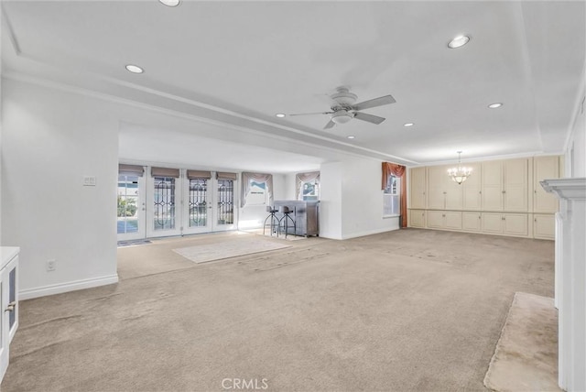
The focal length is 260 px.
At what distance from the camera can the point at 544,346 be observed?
193 cm

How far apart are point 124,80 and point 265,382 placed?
3135 mm

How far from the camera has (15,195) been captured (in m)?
2.69

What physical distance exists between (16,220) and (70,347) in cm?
168

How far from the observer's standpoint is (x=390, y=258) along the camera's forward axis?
4.67m

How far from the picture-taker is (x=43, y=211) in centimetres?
282

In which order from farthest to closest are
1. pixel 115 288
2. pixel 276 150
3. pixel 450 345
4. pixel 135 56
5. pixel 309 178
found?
pixel 309 178 → pixel 276 150 → pixel 115 288 → pixel 135 56 → pixel 450 345

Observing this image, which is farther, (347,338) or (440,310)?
(440,310)

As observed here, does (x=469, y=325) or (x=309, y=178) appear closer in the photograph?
(x=469, y=325)

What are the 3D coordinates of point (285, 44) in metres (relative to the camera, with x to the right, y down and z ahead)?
(-0.06, -1.26, 2.19)

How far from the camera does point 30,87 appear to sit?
108 inches

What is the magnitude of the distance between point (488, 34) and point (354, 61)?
1016 millimetres

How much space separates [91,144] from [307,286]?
3077 millimetres

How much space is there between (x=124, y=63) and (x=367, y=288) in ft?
11.4

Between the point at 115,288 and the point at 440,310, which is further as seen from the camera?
the point at 115,288

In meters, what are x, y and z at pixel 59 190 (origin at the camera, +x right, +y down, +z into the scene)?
(-2.58, -0.06, 2.91)

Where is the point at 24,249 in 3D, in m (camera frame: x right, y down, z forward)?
(-2.79, 0.56, 2.73)

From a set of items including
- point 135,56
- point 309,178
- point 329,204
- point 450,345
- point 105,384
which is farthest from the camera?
point 309,178

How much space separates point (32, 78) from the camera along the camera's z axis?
8.98 feet

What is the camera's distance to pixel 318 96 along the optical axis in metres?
3.27

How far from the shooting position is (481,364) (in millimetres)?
1758

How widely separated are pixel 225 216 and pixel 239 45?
7485mm

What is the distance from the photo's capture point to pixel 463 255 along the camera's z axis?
487 centimetres
